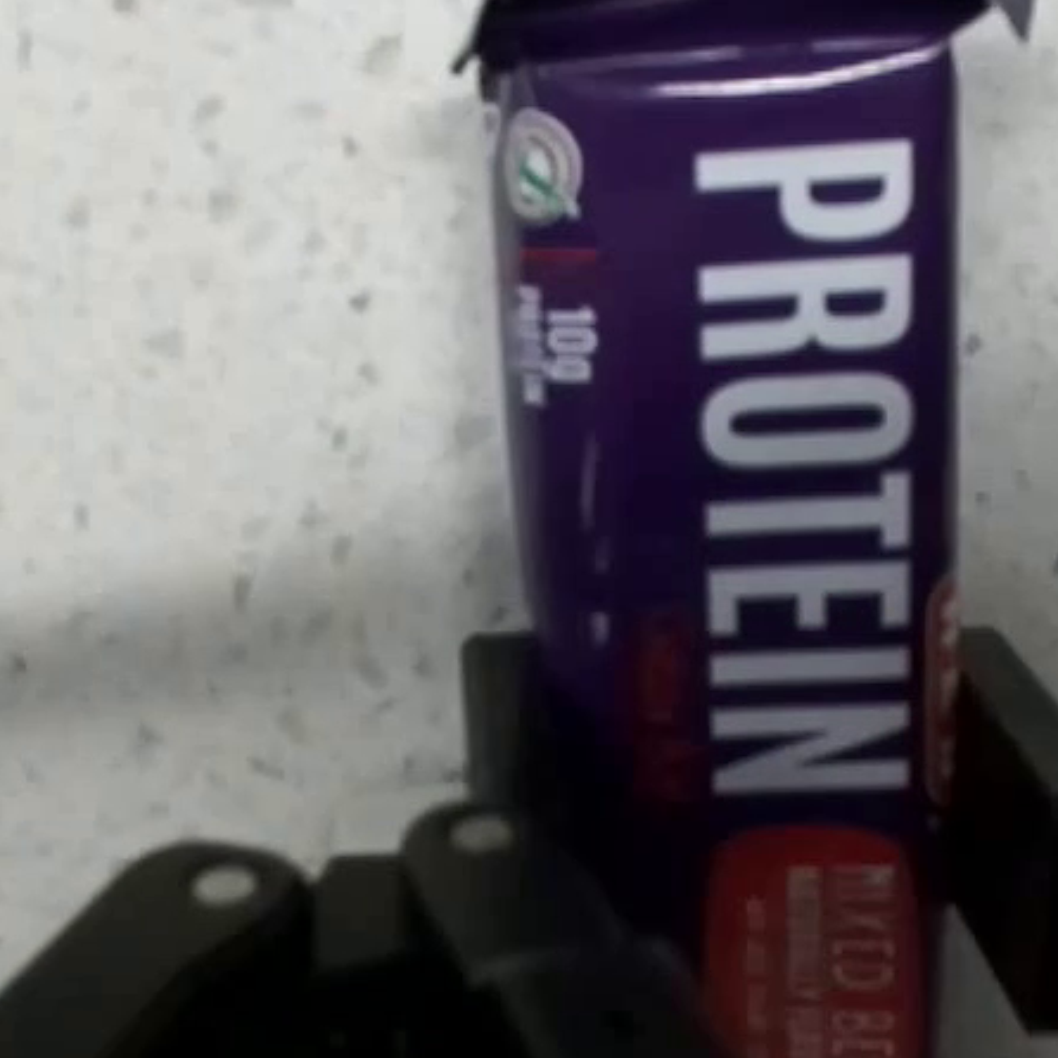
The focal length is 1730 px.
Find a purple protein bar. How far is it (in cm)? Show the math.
Position in the image: (717, 55)
Opposite edges: (512, 474), (951, 516)
Span in the image = sqrt((951 - 512)**2 + (516 - 474)**2) = 441 px
Actual span ~ 3.6 cm
Depth = focal length * actual span / span in the image = 1730 * 3.6 / 441 = 14.1 cm
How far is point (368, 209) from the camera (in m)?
0.167
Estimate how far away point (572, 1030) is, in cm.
9.6
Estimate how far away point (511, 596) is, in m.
0.175
